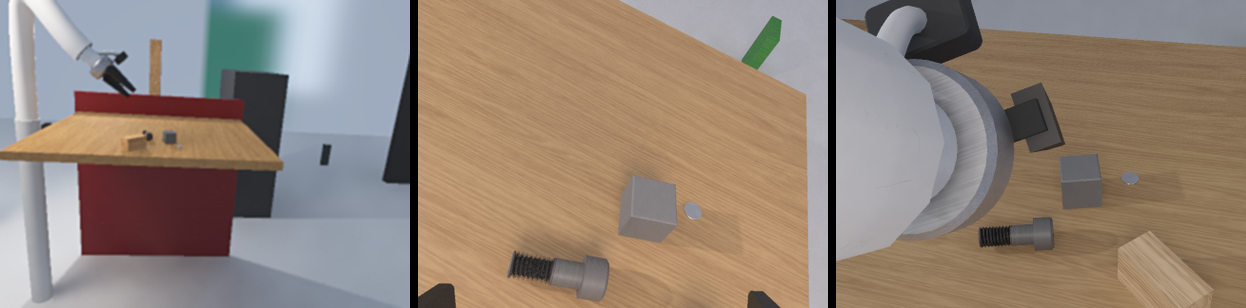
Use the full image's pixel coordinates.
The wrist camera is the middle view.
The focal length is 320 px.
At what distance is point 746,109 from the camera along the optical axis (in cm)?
45.7

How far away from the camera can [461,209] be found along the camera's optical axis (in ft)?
0.86

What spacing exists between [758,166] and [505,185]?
11.41 inches

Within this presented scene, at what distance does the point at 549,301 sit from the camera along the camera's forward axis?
24.1cm

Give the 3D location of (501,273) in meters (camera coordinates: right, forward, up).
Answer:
(-0.091, 0.243, -0.089)

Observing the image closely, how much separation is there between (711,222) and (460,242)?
0.23 metres

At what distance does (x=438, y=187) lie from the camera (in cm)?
26.8

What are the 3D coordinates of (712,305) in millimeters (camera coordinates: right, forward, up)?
(76, 275, -128)

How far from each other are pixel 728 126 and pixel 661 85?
103mm

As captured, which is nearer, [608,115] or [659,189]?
[659,189]

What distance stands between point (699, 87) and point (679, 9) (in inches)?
85.48

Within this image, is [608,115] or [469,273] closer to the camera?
[469,273]

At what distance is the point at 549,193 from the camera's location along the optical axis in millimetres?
293

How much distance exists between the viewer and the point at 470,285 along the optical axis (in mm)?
233

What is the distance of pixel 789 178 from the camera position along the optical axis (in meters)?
0.40

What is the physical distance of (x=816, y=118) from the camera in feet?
6.71

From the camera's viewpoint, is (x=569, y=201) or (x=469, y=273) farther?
(x=569, y=201)
